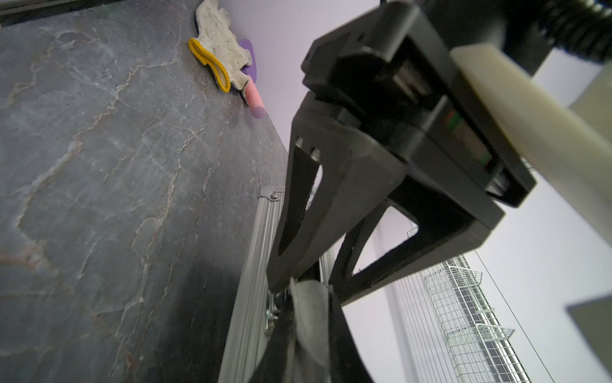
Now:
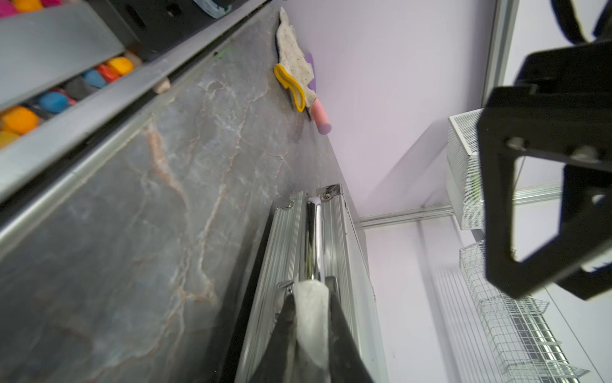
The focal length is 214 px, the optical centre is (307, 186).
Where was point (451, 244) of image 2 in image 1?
[401, 229]
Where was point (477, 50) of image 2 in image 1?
hidden
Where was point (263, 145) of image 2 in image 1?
[160, 114]
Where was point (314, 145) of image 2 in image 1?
[250, 130]
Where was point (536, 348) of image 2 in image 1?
[474, 317]
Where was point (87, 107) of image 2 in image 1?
out of view
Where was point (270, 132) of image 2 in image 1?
[174, 103]
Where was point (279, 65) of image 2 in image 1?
[194, 39]
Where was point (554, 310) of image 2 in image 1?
[488, 279]
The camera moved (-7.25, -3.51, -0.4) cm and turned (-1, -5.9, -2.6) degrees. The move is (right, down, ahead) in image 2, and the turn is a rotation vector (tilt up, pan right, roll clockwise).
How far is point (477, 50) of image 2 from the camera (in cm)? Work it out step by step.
In image 1: hidden, so can't triangulate
Estimated depth ~ 44.9 cm
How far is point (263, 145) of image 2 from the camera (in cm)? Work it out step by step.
In image 1: (160, 114)
Lens distortion: small
Corrected for the turn = (160, 114) rotated by (1, 5.9, 2.6) degrees = (193, 109)
Parallax in x = 193 - 263 = -70 px
Pixels from centre = 193 - 307 = -114 px
Depth = (focal length * move right - pixels from centre * move ahead) / parallax = (214 * (-7.25) - (-114) * (-0.4)) / (-70) = (-1551.5 - 45.6) / (-70) = -1597.1 / (-70) = 22.8 cm
